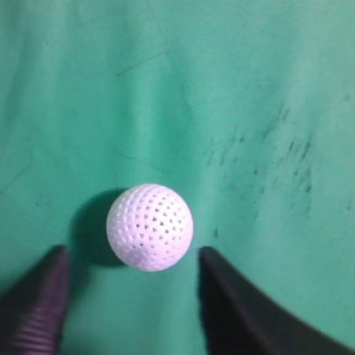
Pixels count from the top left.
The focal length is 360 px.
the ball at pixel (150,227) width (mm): 40
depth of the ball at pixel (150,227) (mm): 155
